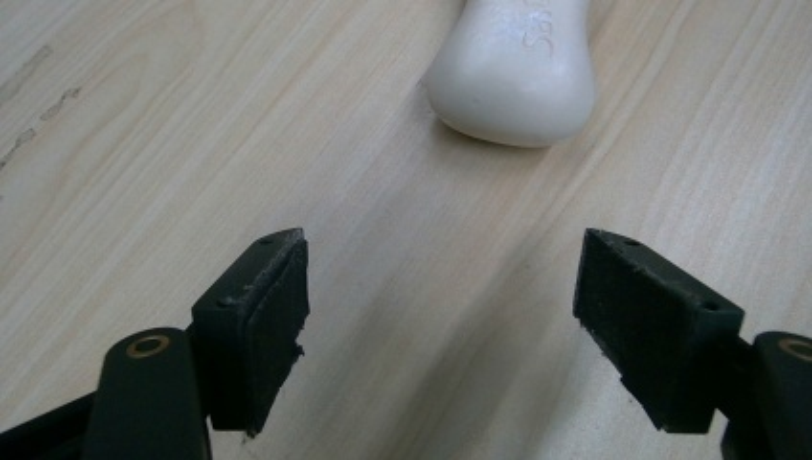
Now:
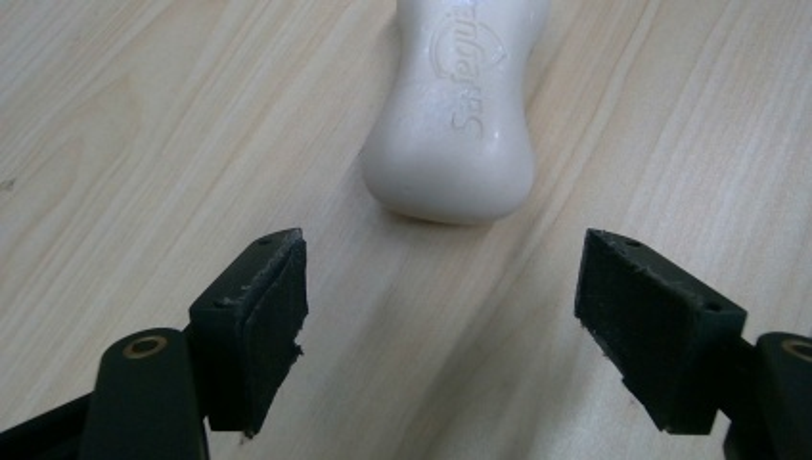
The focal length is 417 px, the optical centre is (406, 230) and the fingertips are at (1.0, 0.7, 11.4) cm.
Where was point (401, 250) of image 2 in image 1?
[455, 172]
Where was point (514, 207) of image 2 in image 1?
[573, 130]
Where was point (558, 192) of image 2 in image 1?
[609, 130]
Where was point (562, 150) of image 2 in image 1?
[614, 93]
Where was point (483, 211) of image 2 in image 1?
[544, 132]
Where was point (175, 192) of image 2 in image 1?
[235, 108]
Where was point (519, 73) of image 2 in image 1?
[586, 5]
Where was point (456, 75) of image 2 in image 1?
[528, 0]
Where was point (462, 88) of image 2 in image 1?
[534, 10]
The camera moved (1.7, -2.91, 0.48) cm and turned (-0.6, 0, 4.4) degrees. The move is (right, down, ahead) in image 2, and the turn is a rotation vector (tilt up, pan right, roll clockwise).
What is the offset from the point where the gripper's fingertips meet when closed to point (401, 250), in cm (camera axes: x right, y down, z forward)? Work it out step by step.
In image 1: (455, 172)
Lens distortion: small
Corrected for the turn = (455, 172) rotated by (0.6, 0, -4.4) degrees = (450, 164)
Shift in y = 164 − 250 = -86 px
Pixels from centre = 164 − 230 = -66 px
Depth = (focal length × move down − pixels from centre × move ahead) ÷ shift = (417 × (-2.91) − (-66) × 0.48) ÷ (-86) = (-1213.47 − (-31.68)) ÷ (-86) = -1181.79 ÷ (-86) = 13.7 cm
Right of the camera = (x − centre x) × depth ÷ focal length = (401 − 406) × 13.7 ÷ 417 = -0.2 cm
Down from the camera = (y − centre y) × depth ÷ focal length = (250 − 230) × 13.7 ÷ 417 = 0.7 cm
From the fingertips = (right, down, depth) − fingertips = (-0.2, 0.7, 13.7) − (1.0, 0.7, 11.4) = (-1.2, 0.0, 2.3) cm
If I closed now, would that point be between the fingertips? no
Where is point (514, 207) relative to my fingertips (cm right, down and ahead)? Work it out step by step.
In image 1: (573, 130)
Lens distortion: small
Corrected for the turn = (573, 130) rotated by (0.6, 0, -4.4) degrees = (565, 113)
Shift in y = 113 − 207 = -94 px
Pixels from centre = 113 − 230 = -117 px
Depth = (focal length × move down − pixels from centre × move ahead) ÷ shift = (417 × (-2.91) − (-117) × 0.48) ÷ (-94) = (-1213.47 − (-56.16)) ÷ (-94) = -1157.31 ÷ (-94) = 12.3 cm
Right of the camera = (x − centre x) × depth ÷ focal length = (514 − 406) × 12.3 ÷ 417 = 3.2 cm
Down from the camera = (y − centre y) × depth ÷ focal length = (207 − 230) × 12.3 ÷ 417 = -0.7 cm
From the fingertips = (right, down, depth) − fingertips = (3.2, -0.7, 12.3) − (1.0, 0.7, 11.4) = (2.2, -1.4, 0.9) cm
If I closed now, would that point be between the fingertips? maybe
